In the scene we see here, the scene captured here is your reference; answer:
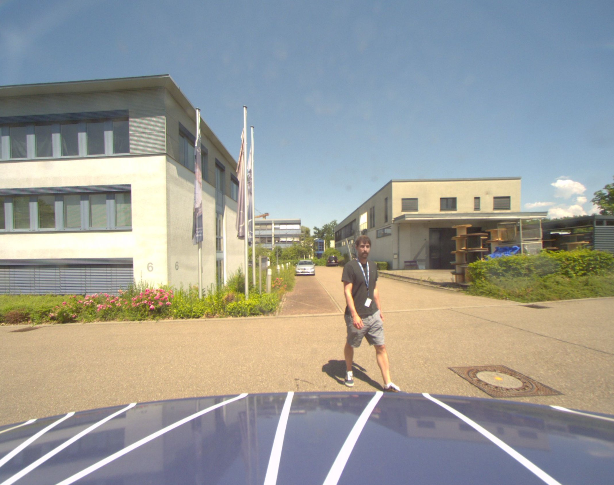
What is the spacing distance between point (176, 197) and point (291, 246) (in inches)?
1486

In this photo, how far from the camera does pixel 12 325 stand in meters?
7.03

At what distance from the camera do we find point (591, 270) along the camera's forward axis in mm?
10526

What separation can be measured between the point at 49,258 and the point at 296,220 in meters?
49.9

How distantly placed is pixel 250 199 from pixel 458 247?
9.90 meters

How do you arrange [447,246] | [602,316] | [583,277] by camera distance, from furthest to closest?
1. [447,246]
2. [583,277]
3. [602,316]

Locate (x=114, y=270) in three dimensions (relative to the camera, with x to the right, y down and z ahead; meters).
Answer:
(-8.57, 1.25, 11.04)

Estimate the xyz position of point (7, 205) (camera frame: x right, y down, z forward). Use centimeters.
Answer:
(-1380, -170, 1136)

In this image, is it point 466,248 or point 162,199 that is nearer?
point 162,199

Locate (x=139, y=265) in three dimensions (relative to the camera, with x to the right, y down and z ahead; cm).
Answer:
(-732, 100, 1090)

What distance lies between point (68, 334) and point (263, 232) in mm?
53725

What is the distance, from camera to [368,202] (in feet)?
123

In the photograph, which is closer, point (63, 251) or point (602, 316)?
point (602, 316)

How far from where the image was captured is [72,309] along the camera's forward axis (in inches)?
292

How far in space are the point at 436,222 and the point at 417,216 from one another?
148 inches

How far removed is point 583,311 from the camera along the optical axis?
746cm

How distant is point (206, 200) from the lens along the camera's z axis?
50.2ft

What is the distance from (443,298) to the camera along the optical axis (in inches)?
405

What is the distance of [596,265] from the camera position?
34.1 feet

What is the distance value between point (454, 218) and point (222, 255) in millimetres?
20183

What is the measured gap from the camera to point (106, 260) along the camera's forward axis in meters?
11.0

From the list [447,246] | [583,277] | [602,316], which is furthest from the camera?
[447,246]

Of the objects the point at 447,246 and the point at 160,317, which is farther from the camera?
the point at 447,246
